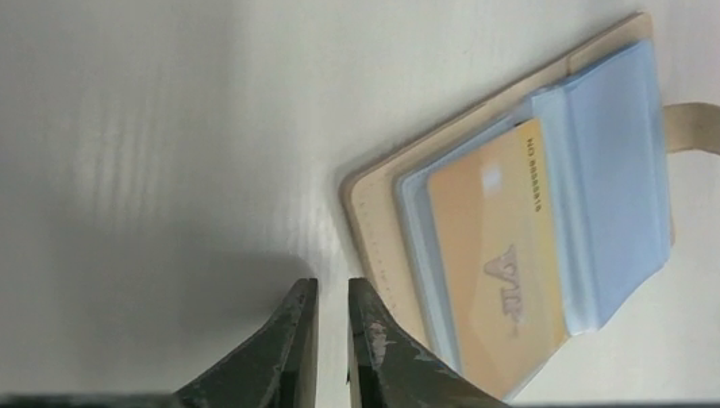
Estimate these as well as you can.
Operator: Can you tell how far the spot at pixel x=455, y=161 is from the camera (inches)?
Robot: ~6.6 inches
Operator: What's the camera's distance to the spot at pixel x=226, y=166 (inches)?
Robot: ~5.2 inches
Operator: Between the spot at pixel x=208, y=264 and the spot at pixel x=226, y=166, what's the distance (inches)?
Robot: ~0.9 inches
Operator: So how far away from us is the spot at pixel x=258, y=147 in this picture (inches)?
Robot: ~5.4 inches
